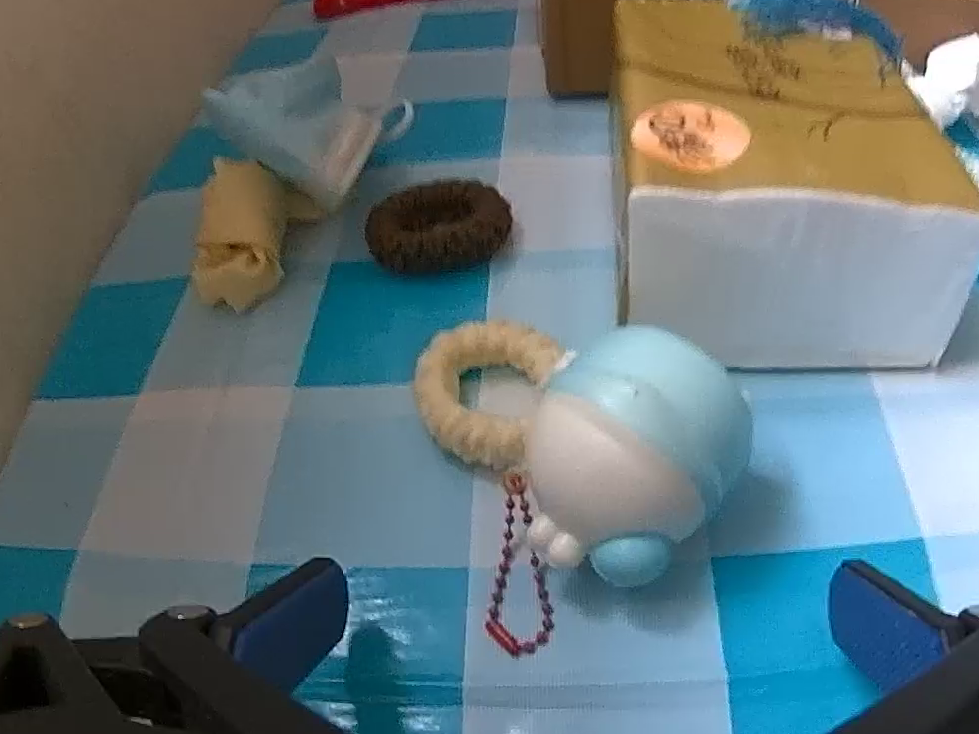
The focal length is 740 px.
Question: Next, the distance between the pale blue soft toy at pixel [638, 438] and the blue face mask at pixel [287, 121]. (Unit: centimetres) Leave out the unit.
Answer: 15.6

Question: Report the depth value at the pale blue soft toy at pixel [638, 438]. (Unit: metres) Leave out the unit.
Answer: 0.140

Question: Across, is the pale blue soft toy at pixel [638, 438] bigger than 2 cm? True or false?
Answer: true

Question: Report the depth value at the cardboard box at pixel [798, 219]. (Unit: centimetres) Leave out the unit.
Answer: 16.4

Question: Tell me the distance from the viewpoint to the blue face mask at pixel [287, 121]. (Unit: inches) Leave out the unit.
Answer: 8.2

